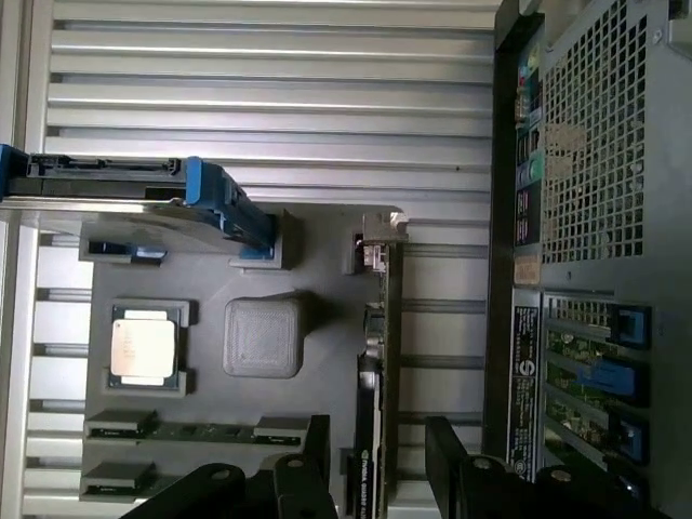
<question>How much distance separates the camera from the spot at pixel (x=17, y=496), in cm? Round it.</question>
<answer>30 cm</answer>
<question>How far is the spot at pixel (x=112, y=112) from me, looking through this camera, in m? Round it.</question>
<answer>0.31 m</answer>
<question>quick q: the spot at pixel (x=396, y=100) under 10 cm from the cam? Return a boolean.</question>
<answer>False</answer>
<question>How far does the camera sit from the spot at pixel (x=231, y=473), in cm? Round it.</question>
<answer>9 cm</answer>
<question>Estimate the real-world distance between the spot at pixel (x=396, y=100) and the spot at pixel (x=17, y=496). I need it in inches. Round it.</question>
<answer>15 in</answer>
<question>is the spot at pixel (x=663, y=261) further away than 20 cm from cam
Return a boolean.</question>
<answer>False</answer>
